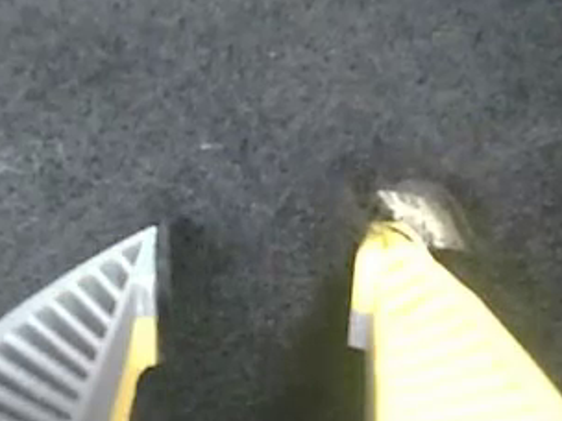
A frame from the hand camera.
Operator: Can you tell how far the surface at column 17, row 192 is from the camera?
Robot: 11.5 cm
Operator: Please tell me the depth of the surface at column 128, row 61 as seen from the camera.
Robot: 11.1 cm
Operator: Give me the range from the camera to the surface at column 439, row 168.
Robot: 12.1 cm
Operator: What's the distance between the surface at column 128, row 61 and the surface at column 293, row 248?
Robot: 3.6 cm
